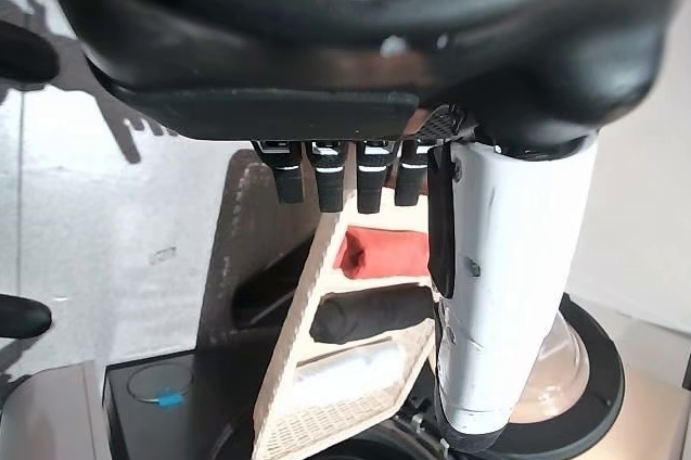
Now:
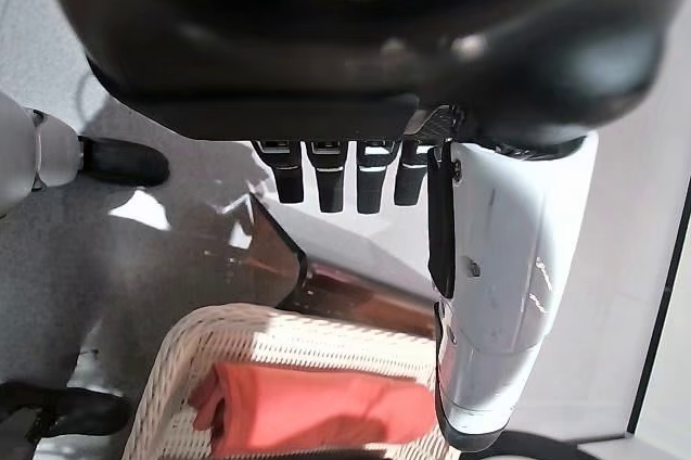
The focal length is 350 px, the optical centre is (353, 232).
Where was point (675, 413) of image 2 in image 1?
[575, 259]
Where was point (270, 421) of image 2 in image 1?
[380, 250]
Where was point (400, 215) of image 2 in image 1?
hidden
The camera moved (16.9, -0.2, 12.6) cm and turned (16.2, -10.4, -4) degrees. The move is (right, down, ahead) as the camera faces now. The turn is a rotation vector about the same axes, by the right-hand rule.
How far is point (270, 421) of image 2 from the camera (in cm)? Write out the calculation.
In image 1: (380, 250)
Lens distortion: small
Corrected for the turn = (380, 250) rotated by (-16.2, 10.4, 4) degrees = (444, 360)
Parallax in x = 444 - 270 = 174 px
Pixels from centre = 444 - 353 = 91 px
Depth = (focal length × move right - pixels from centre × move ahead) / parallax = (350 × 16.9 - 91 × 12.6) / 174 = (5915 - 1146.6) / 174 = 4768.4 / 174 = 27.4 cm
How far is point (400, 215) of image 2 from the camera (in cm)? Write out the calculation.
In image 1: hidden, so can't triangulate
Depth by eye ≈ 75.1 cm
